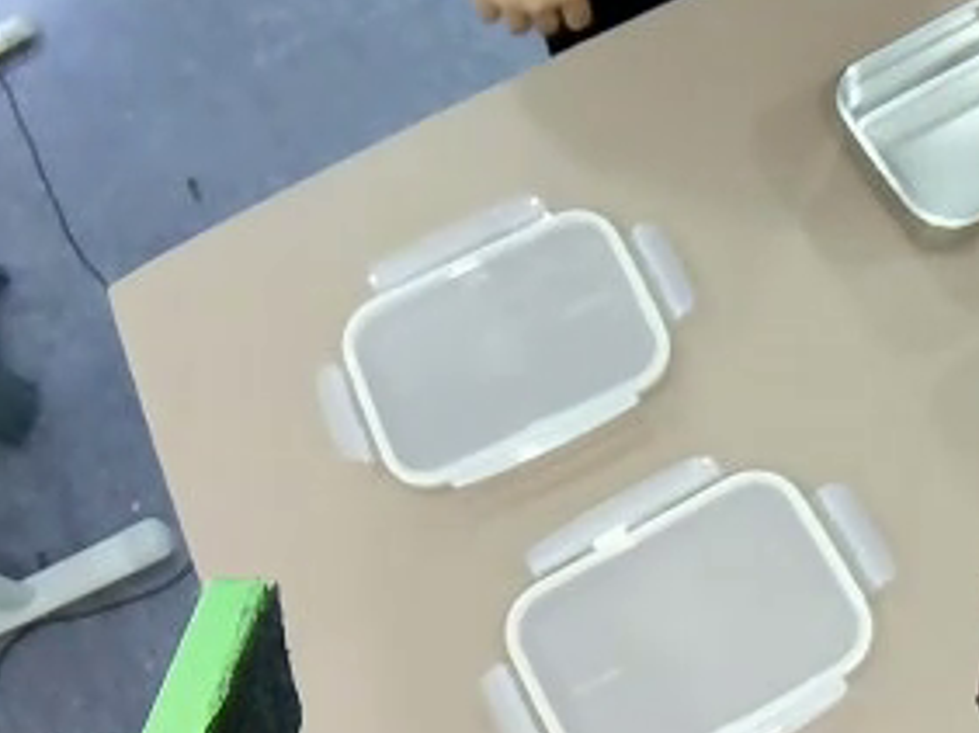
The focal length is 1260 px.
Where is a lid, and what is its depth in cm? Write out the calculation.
Location: (706, 623)
Edge pixels: (536, 708), (836, 547)
Apparent size = sqrt((836 - 536)^2 + (708 - 547)^2) = 340 px
Physical size: about 19.2 cm
Distance = focal length * physical size / apparent size = 1260 * 19.2 / 340 = 71.2 cm
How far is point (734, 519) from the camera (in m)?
0.707
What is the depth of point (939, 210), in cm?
77.0
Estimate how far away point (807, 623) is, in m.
0.679
